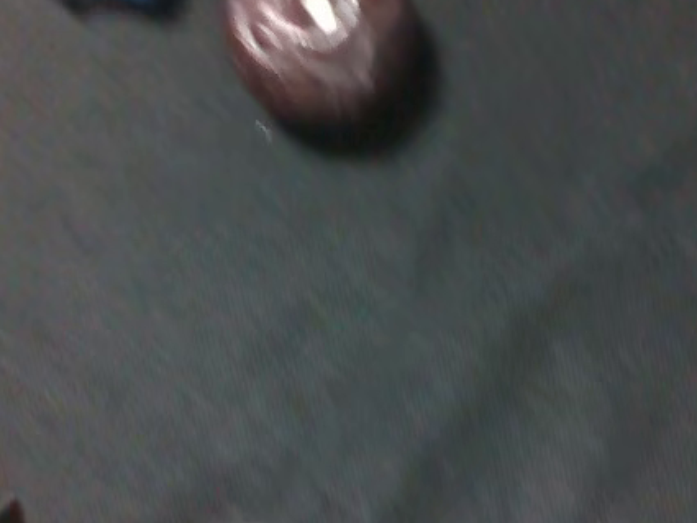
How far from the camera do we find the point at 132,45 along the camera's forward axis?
34.7cm

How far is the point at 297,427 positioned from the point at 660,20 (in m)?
0.18

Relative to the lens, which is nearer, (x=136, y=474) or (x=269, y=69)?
(x=269, y=69)

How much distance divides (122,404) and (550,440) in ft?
0.49

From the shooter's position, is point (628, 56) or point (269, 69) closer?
point (269, 69)

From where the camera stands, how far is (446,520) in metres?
0.35

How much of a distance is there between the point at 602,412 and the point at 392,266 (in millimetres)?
89

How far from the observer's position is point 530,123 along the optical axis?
34.0 cm

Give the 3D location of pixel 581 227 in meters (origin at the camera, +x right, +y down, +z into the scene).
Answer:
(0.080, -0.012, 0.340)

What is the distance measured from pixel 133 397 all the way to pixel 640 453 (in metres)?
0.18

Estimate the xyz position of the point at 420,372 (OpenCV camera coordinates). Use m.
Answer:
(0.025, 0.039, 0.344)

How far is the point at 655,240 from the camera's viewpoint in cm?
33.9

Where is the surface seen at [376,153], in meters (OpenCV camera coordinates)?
(0.010, -0.037, 0.343)

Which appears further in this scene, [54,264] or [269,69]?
[54,264]

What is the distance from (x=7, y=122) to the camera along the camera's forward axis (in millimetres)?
350

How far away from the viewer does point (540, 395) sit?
0.34 meters

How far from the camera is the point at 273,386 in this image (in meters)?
0.35

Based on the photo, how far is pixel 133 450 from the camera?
13.81 inches

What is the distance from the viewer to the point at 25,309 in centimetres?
35.1

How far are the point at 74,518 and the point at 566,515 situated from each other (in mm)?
172

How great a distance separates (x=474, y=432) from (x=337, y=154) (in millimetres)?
107
